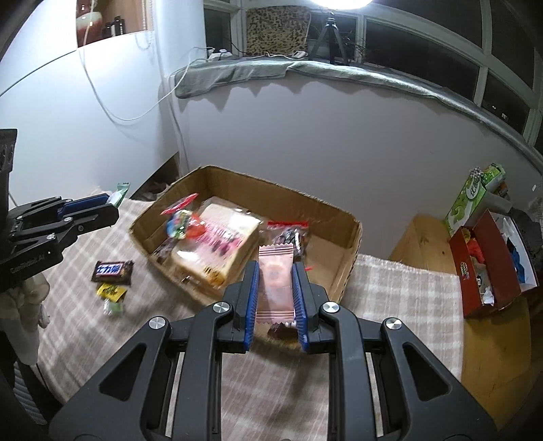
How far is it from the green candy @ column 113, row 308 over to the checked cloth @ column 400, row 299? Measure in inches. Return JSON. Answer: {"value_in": 15.2}
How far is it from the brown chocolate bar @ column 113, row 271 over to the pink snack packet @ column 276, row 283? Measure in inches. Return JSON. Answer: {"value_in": 10.2}
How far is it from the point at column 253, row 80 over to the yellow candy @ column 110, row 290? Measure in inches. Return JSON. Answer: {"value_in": 23.9}
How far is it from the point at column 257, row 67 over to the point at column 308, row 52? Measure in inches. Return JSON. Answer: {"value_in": 25.3}
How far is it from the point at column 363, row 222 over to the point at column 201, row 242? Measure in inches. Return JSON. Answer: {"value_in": 26.5}
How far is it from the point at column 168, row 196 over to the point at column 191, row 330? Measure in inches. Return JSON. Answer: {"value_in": 10.2}
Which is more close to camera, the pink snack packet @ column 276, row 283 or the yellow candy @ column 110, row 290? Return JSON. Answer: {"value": "pink snack packet"}
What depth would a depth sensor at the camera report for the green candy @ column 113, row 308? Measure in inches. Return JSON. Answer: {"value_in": 8.1}
